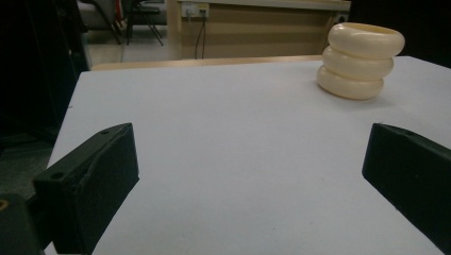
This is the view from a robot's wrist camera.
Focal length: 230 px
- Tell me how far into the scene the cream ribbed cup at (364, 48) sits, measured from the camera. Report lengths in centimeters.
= 32
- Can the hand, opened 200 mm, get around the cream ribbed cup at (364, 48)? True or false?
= true
